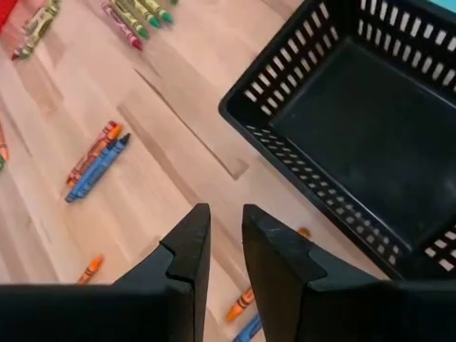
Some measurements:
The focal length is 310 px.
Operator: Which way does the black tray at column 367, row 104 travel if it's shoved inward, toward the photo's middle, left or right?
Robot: Left
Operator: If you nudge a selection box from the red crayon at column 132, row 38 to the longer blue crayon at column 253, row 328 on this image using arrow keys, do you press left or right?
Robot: Right
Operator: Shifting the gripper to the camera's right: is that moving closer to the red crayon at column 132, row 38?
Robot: No
